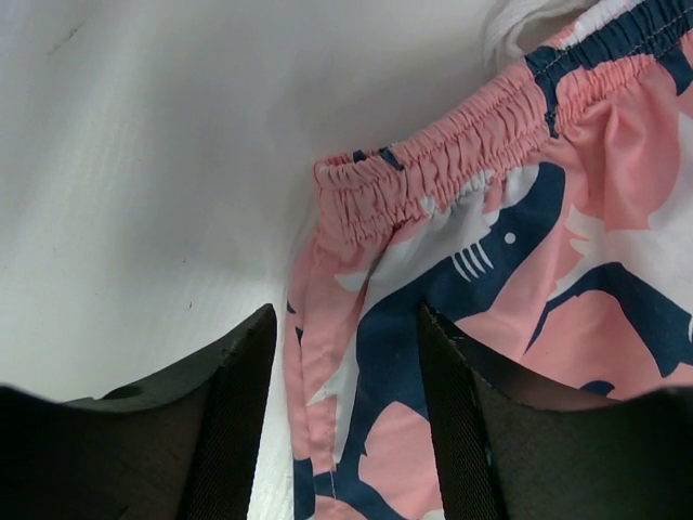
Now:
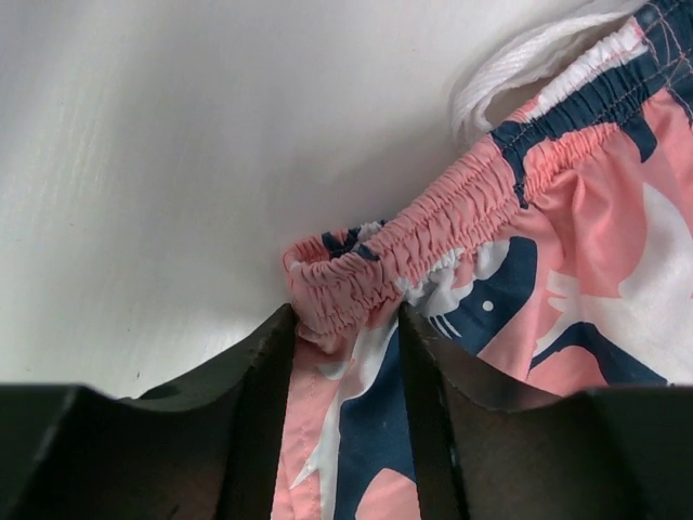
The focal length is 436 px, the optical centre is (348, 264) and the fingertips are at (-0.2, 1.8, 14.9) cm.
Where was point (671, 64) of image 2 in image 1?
out of view
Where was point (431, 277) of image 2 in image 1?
[460, 202]
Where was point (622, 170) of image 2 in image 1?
[656, 103]
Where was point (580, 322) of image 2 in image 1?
[603, 264]
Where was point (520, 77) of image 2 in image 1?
[554, 6]
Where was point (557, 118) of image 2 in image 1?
[593, 46]
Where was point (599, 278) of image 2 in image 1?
[628, 211]
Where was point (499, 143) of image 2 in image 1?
[533, 68]
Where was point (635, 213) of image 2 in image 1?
[668, 146]
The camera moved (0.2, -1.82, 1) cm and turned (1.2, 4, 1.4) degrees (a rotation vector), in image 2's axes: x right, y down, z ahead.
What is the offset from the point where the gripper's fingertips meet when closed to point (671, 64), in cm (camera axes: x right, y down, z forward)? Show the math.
Match in image 1: out of view, so can't triangulate
Depth by eye ≈ 13.7 cm
Right of the camera = (x − centre x) × depth ÷ focal length = (671 − 348) × 13.7 ÷ 436 = 10.1 cm
Down from the camera = (y − centre y) × depth ÷ focal length = (64 − 264) × 13.7 ÷ 436 = -6.3 cm
Offset = (right, down, depth) − fingertips = (10.1, -6.3, 13.7) − (-0.2, 1.8, 14.9) = (10.3, -8.1, -1.2) cm
Is that point where the fingertips would close? no
